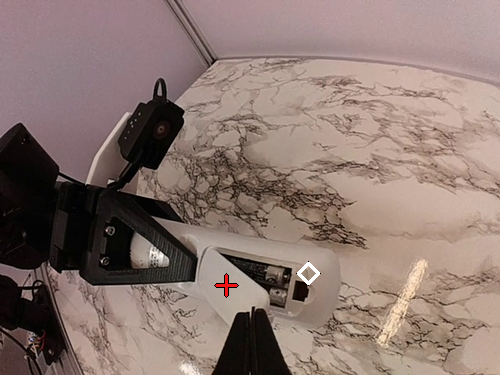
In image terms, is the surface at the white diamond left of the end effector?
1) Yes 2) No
2) No
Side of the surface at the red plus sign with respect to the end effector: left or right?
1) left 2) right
1) left
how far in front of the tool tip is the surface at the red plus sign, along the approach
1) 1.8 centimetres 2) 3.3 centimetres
2) 3.3 centimetres
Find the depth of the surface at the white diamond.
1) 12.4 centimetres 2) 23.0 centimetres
1) 12.4 centimetres
